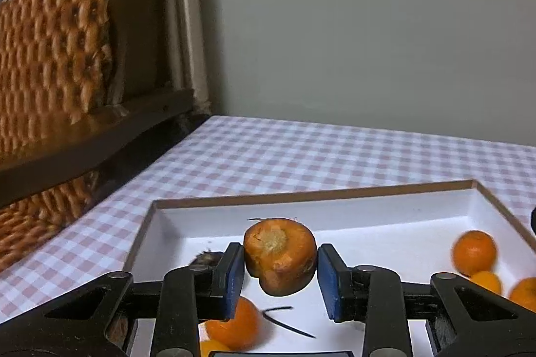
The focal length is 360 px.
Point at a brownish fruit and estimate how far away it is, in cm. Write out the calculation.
Location: (280, 249)
Edge pixels: (280, 218), (280, 295)
Size in pixels = 295 - 218 = 77 px
Actual size ~ 3.3 cm
Distance = focal length * actual size / size in pixels = 360 * 3.3 / 77 = 15.4 cm
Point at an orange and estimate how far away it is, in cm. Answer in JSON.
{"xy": [475, 251], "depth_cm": 26.5}
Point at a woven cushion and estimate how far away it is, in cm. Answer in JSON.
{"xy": [28, 68], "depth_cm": 63.1}
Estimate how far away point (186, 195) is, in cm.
43.6
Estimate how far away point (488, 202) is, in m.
0.32
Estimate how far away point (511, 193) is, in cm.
39.2
